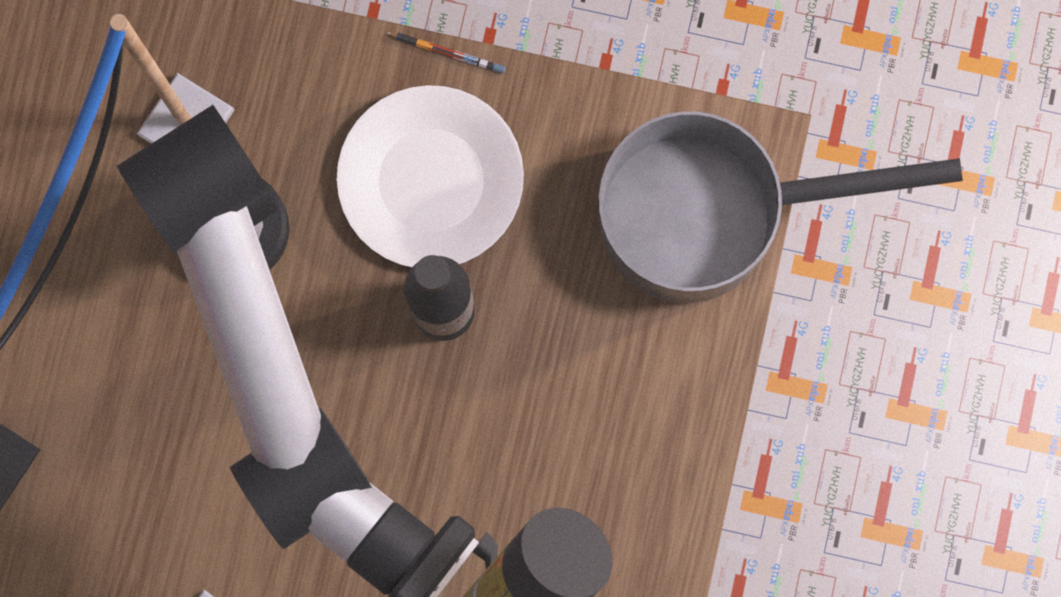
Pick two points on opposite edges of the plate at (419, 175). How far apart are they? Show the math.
Physical size ≈ 17.9 cm
Edges: (337, 181), (522, 169)
Size in the image = √((522 − 337)² + (181 − 169)²) = 185 px
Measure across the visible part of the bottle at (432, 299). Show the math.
Physical size ≈ 5.7 cm
Edges: (409, 307), (469, 287)
Size in the image = √((469 − 409)² + (307 − 287)²) = 63 px
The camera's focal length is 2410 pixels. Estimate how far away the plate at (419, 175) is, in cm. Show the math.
Depth = focal length × physical size ÷ size in the image = 2410 × 17.9 ÷ 185 = 233.2 cm
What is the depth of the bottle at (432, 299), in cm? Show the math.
Depth = focal length × physical size ÷ size in the image = 2410 × 5.7 ÷ 63 = 218.0 cm
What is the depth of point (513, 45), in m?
3.27
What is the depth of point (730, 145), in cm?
231.5
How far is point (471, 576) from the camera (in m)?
2.28
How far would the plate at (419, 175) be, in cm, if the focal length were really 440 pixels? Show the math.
Depth = focal length × physical size ÷ size in the image = 440 × 17.9 ÷ 185 = 42.6 cm
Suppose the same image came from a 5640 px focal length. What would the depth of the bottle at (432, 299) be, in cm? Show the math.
Depth = focal length × physical size ÷ size in the image = 5640 × 5.7 ÷ 63 = 510.3 cm
